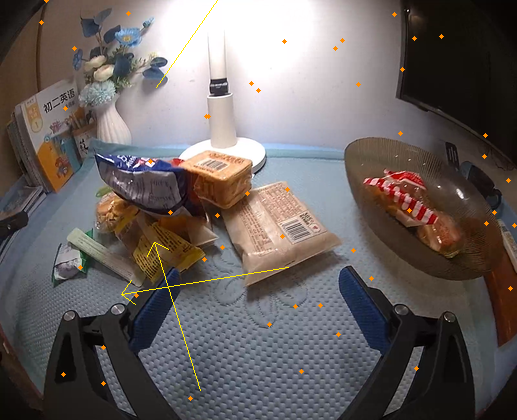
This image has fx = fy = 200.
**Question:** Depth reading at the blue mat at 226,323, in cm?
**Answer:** 13.8 cm or so.

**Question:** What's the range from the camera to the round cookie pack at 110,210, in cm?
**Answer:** It's 18.9 cm away.

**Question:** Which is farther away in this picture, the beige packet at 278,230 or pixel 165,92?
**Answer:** Probably pixel 165,92.

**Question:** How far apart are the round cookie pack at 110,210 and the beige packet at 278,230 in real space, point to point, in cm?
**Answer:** Around 19.4 cm.

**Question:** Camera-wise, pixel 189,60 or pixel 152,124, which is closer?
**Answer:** Pixel 189,60, it seems.

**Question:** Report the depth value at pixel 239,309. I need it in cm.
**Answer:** Somewhere near 14.8 cm.

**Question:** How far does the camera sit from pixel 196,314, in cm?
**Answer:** Roughly 14.3 cm from the viewpoint.

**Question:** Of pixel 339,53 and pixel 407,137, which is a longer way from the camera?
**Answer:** pixel 407,137

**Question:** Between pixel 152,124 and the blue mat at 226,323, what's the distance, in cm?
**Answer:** About 46.1 cm.

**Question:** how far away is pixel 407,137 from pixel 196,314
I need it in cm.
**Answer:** Estimated: 51.6 cm.

